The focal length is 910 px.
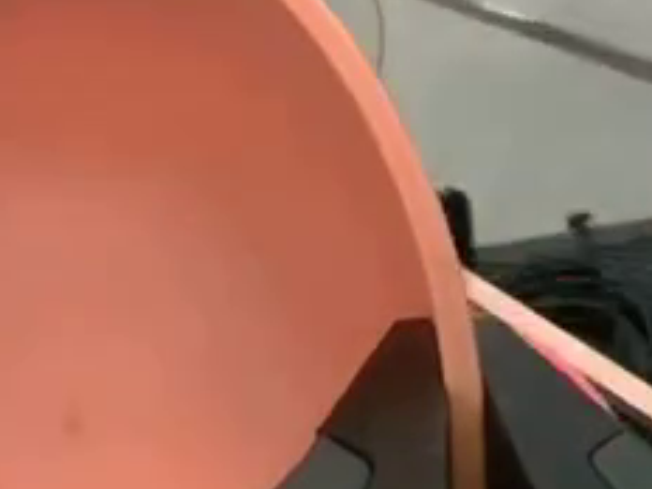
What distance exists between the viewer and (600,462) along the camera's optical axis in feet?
0.228

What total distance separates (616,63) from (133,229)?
1928mm

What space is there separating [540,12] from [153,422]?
2098mm

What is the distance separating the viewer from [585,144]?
1.784 metres

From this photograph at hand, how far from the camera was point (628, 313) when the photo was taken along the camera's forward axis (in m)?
0.835

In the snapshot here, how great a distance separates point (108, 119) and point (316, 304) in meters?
0.045

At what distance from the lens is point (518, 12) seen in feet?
6.910

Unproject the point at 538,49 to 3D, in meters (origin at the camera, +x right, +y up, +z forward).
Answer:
(0.476, 0.440, 2.010)

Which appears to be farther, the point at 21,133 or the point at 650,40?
the point at 650,40

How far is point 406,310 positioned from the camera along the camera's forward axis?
0.119 metres

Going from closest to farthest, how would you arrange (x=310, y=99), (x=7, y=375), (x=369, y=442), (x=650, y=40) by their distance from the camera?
1. (x=369, y=442)
2. (x=310, y=99)
3. (x=7, y=375)
4. (x=650, y=40)

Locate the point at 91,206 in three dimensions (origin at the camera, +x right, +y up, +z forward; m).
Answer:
(-0.039, 0.007, 0.153)

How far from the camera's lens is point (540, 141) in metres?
1.804

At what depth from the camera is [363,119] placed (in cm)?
9.6

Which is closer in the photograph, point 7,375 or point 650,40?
point 7,375

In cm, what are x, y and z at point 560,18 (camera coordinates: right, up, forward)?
(54.5, 52.8, 207.7)

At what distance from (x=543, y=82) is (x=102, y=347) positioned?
1.885m

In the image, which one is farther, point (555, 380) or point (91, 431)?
point (91, 431)

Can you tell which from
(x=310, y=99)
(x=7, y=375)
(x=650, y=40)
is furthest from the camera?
(x=650, y=40)

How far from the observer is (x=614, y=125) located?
71.19 inches

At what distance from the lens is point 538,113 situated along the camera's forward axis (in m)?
1.864

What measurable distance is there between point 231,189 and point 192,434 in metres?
0.041
